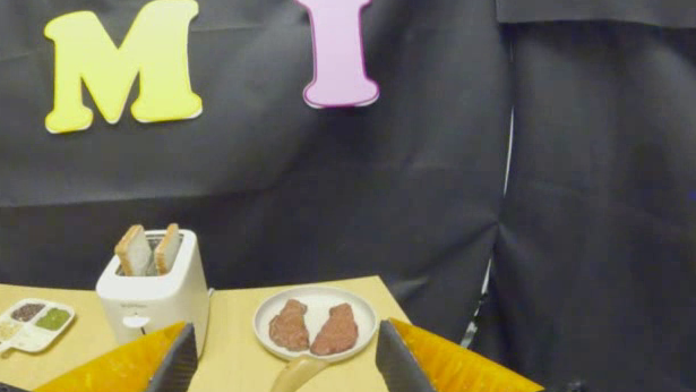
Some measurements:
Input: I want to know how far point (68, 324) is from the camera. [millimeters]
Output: 474 mm
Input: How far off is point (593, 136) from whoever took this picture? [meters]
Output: 0.658 m
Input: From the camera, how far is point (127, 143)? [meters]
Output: 0.656 m
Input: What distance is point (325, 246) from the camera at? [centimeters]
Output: 84.2 cm
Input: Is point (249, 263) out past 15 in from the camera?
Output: Yep
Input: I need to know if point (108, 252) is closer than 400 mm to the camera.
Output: Nope
